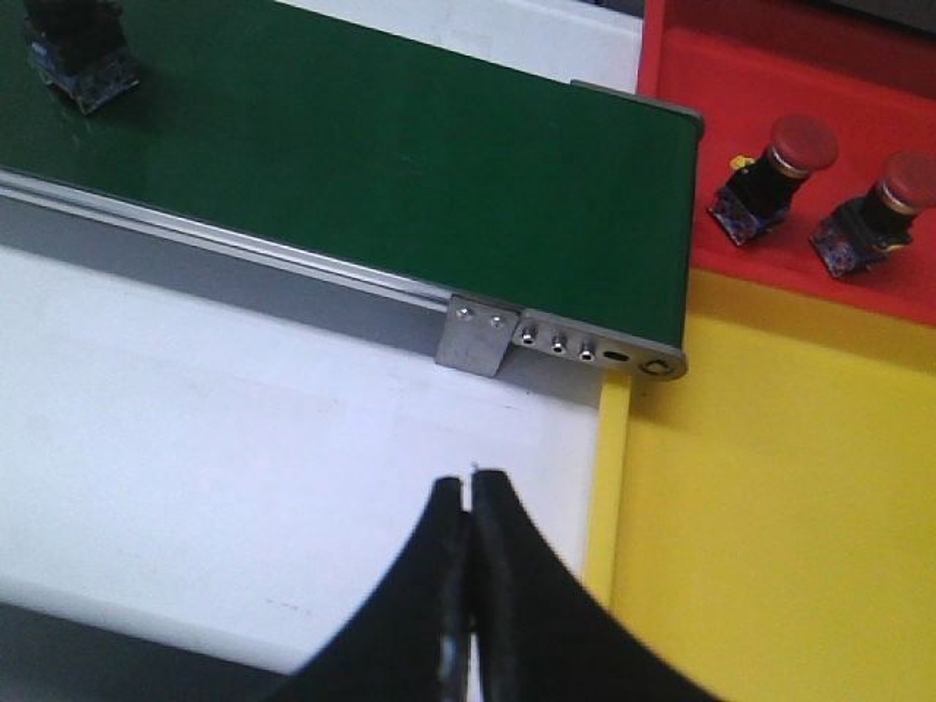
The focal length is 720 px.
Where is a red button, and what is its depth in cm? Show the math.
Location: (805, 142)
Opposite edges: (772, 126), (835, 158)
Apparent span = √((835 − 772)² + (158 − 126)²) = 71 px
Actual span ≈ 3.7 cm
Depth = focal length × actual span ÷ apparent span = 720 × 3.7 ÷ 71 = 37.5 cm
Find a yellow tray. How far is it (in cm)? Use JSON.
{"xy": [765, 508], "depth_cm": 37.0}
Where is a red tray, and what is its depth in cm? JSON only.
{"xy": [749, 62], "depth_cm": 53.9}
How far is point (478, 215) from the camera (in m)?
0.348
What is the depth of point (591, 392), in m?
0.389
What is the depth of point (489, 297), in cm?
32.7
